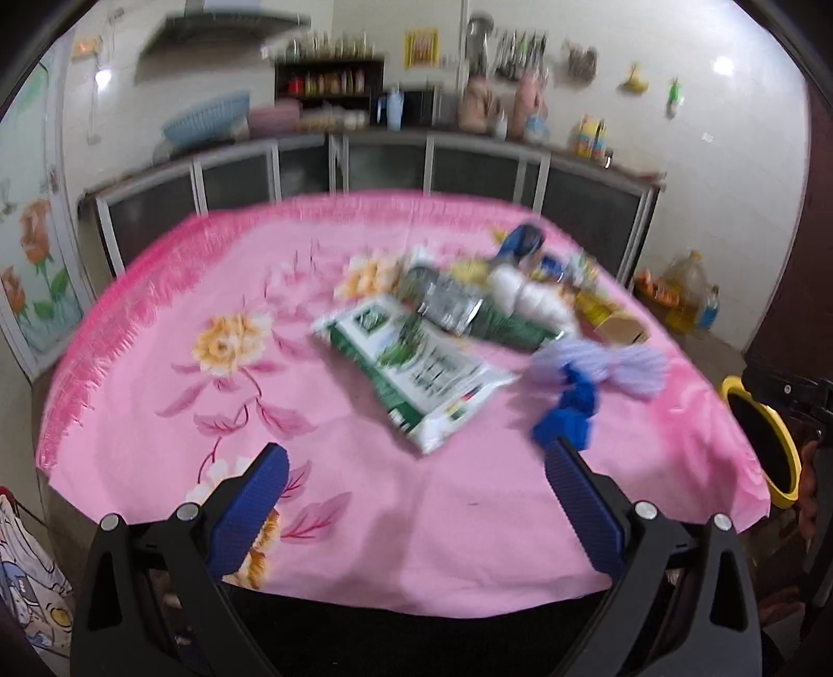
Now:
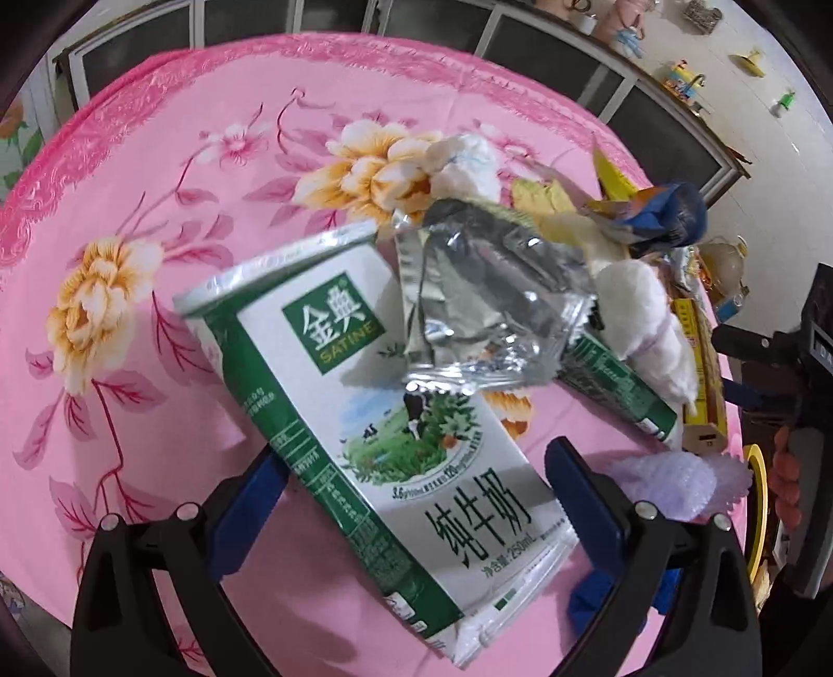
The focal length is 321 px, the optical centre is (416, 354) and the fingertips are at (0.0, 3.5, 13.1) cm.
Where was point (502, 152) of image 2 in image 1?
[442, 254]
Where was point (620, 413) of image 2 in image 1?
[527, 345]
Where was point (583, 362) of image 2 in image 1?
[488, 323]
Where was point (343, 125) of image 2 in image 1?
[349, 258]
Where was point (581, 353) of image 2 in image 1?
[485, 319]
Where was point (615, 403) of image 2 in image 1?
[517, 338]
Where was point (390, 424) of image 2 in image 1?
[394, 346]
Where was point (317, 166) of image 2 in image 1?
[342, 281]
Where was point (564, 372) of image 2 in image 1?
[488, 335]
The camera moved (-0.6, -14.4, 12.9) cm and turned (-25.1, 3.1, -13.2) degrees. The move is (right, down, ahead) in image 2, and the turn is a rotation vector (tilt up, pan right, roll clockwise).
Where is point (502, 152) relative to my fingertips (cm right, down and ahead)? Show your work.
In image 1: (442, 254)
Lens distortion: too large to triangulate
Estimated depth ≈ 23.9 cm
Right of the camera ≈ 7.7 cm
Down from the camera ≈ -18.2 cm
From the fingertips = (right, down, depth) - fingertips = (7.7, -18.2, 23.9) - (0.0, 3.5, 13.1) = (7.7, -21.7, 10.8) cm
Between the fingers? no
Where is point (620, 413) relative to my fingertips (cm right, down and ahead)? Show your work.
In image 1: (527, 345)
Lens distortion: significant, but it mostly cancels in the depth
Corrected for the turn = (527, 345) rotated by (25.1, -3.1, 13.2) degrees = (534, 223)
Disparity in y = 223 - 413 = -190 px
Pixels from centre = 223 - 354 = -131 px
Depth = (focal length * move down - pixels from centre * move ahead) / disparity = (321 * (-14.4) - (-131) * 12.9) / (-190) = (-4622.4 - (-1689.9)) / (-190) = -2932.5 / (-190) = 15.4 cm
Right of the camera ≈ 11.7 cm
Down from the camera ≈ 3.4 cm
From the fingertips = (right, down, depth) - fingertips = (11.7, 3.4, 15.4) - (0.0, 3.5, 13.1) = (11.7, -0.1, 2.3) cm
Between the fingers? no
